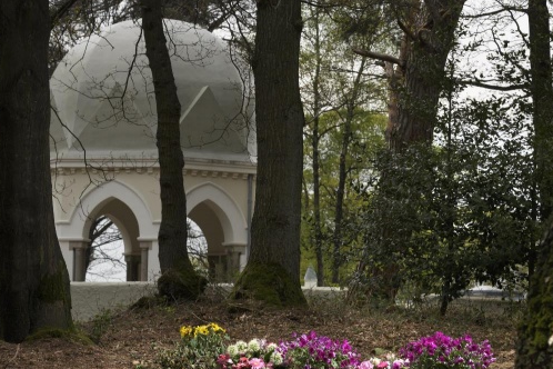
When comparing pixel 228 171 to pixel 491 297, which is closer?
pixel 491 297

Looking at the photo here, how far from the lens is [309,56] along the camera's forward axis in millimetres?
31260

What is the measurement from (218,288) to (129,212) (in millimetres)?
16432

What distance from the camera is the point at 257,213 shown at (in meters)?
12.7

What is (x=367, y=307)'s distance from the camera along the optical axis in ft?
43.1

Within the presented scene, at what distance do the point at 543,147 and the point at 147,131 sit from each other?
14.9 m

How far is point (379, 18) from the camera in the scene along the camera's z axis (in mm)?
19509

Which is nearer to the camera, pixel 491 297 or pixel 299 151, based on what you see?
pixel 299 151

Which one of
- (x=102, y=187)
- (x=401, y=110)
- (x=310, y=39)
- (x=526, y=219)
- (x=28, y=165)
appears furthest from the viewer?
(x=310, y=39)

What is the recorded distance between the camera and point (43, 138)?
983cm

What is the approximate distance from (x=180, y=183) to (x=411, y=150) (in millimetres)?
3605

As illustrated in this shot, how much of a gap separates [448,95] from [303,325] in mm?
4645

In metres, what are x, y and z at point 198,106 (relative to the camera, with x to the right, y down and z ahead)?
(-2.08, -2.08, 26.72)

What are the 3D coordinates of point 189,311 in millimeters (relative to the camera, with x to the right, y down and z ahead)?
(-1096, 1599, 12574)

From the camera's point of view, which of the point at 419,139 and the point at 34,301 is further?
the point at 419,139

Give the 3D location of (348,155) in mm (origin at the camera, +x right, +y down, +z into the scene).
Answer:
(2222, -912, 30977)

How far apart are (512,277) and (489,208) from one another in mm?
969

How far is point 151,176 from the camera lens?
26200mm

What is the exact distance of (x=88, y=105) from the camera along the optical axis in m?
26.6

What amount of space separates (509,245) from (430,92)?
11.6ft

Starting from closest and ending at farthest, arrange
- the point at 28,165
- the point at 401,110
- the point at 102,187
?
the point at 28,165, the point at 401,110, the point at 102,187

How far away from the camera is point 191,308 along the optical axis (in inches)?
509

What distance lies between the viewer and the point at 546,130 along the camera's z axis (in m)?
13.3
